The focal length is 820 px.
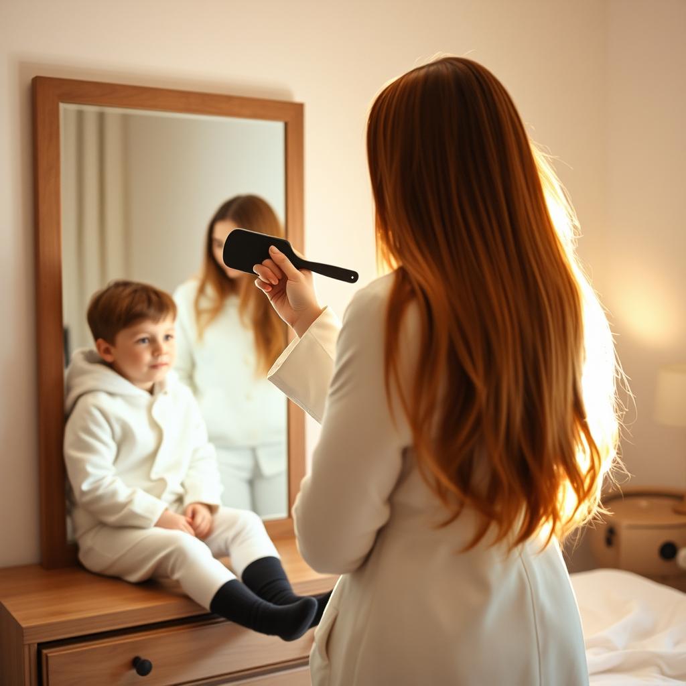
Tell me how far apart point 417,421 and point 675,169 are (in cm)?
214

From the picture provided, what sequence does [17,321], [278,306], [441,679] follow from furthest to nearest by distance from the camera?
1. [17,321]
2. [278,306]
3. [441,679]

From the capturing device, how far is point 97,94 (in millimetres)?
2021

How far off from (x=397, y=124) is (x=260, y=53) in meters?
1.44

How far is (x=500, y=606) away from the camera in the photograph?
0.97m

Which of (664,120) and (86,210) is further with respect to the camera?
(664,120)

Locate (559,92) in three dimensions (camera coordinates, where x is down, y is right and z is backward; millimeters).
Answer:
(-837, 723, -2744)

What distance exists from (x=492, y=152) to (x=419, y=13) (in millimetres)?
1722

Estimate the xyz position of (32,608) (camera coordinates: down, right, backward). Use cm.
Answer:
(57, -67, -176)

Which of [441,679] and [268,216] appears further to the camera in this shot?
[268,216]

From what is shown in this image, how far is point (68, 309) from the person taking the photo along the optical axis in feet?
6.63

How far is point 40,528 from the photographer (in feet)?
6.73

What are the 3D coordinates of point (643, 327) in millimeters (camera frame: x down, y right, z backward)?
(-52, 1035, -2824)

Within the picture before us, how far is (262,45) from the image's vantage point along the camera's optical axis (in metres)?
2.25

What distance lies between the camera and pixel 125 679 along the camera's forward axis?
173cm

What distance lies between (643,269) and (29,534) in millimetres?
2088

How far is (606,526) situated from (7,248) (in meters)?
1.91

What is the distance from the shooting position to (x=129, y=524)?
193 cm

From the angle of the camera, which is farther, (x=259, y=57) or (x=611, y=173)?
(x=611, y=173)

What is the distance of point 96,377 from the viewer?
79.0 inches

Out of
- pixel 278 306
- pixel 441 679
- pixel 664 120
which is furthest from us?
pixel 664 120

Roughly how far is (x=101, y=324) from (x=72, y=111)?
52 cm

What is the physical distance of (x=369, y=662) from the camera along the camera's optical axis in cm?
97
